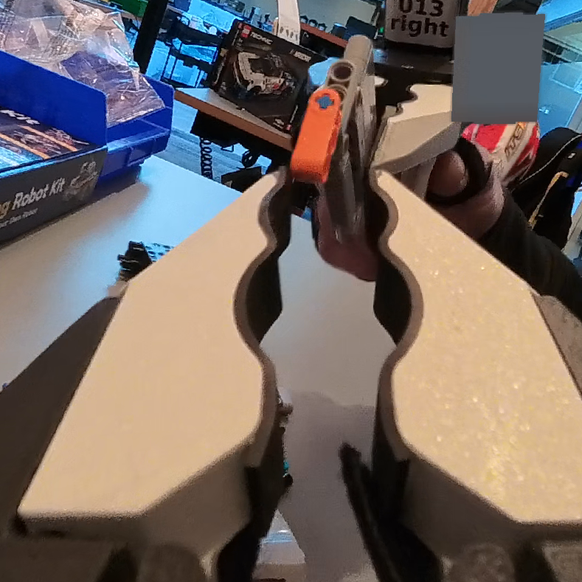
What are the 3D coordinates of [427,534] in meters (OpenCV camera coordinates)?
(0.017, 0.029, 0.073)

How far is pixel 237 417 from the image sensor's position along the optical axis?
77mm

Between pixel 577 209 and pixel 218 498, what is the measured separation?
4.59 meters

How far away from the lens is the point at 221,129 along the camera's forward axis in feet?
6.30

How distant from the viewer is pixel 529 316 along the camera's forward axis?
89 mm

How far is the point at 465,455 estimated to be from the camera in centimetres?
7.0

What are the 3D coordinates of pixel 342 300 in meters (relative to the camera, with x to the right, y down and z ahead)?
(0.052, 0.007, 0.581)

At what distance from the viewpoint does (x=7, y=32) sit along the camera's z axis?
24.16 inches

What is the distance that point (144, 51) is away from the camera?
5.227 feet

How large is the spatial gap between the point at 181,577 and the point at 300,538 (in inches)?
9.61

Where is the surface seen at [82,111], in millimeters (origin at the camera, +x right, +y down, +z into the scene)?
(-183, -162, 530)

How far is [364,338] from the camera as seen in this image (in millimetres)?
521

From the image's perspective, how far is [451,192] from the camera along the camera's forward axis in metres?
0.26

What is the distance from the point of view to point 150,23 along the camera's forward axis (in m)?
1.58
